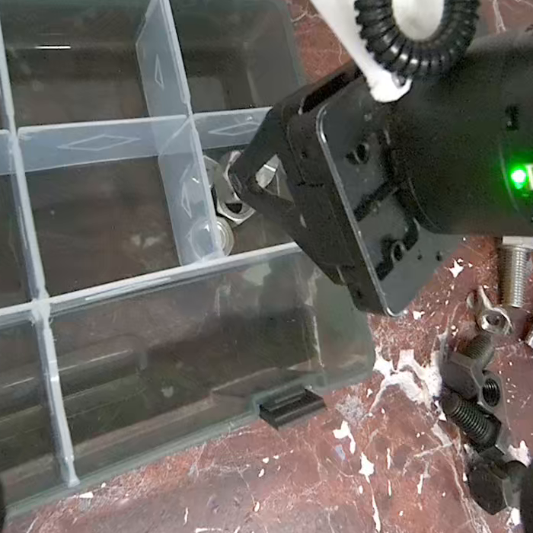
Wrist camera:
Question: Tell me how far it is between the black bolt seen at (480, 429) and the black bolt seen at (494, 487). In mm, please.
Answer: Around 31 millimetres.

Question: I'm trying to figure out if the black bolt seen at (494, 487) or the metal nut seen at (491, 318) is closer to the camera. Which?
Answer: The black bolt is closer.

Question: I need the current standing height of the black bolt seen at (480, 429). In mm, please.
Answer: Its top is 18 millimetres up.

